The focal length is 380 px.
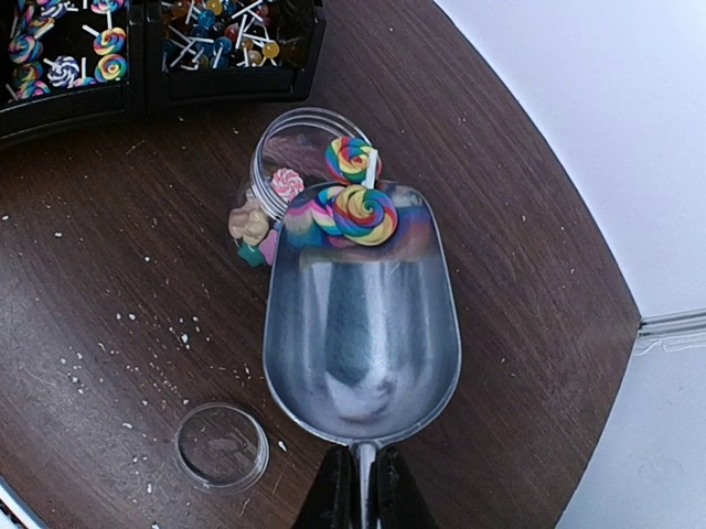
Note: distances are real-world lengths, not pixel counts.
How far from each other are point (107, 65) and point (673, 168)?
659 millimetres

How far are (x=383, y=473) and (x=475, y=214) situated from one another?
13.50 inches

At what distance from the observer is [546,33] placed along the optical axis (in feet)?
1.331

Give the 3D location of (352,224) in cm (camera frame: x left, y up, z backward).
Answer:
(0.2, 1.4, -13.7)

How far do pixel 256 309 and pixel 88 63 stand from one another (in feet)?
0.751

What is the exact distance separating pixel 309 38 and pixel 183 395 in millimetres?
261

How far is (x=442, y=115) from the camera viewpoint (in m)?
0.396

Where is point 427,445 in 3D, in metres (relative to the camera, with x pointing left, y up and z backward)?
(-0.060, -0.162, -0.299)

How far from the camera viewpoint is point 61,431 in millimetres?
179

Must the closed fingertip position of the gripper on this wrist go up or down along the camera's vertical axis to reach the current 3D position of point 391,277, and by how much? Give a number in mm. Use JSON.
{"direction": "up", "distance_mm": 49}

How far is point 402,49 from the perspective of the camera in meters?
0.395

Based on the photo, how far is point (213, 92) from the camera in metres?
0.222

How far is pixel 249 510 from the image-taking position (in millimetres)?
224

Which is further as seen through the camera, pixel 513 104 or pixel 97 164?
pixel 513 104

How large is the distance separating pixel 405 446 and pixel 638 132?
50.2 cm

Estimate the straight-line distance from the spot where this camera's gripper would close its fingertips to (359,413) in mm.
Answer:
14

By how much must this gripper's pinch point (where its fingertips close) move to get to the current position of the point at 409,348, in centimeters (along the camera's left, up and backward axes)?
(-1.4, 2.8, -2.2)

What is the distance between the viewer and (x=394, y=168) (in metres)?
0.346

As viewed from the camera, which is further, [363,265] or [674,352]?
[674,352]

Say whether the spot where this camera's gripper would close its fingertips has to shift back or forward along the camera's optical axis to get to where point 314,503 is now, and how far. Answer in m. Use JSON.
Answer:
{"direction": "back", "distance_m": 0.028}

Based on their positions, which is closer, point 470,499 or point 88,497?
point 88,497

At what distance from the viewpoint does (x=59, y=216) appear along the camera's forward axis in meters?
0.208

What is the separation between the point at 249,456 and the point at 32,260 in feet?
0.691

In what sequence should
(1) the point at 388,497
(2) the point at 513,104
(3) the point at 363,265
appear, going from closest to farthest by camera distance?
(1) the point at 388,497, (3) the point at 363,265, (2) the point at 513,104

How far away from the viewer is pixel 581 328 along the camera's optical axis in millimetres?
435

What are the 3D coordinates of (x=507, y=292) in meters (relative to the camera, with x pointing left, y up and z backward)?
(-0.160, -0.033, -0.379)

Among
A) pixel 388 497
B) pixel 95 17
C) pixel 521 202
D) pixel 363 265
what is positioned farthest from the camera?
pixel 521 202
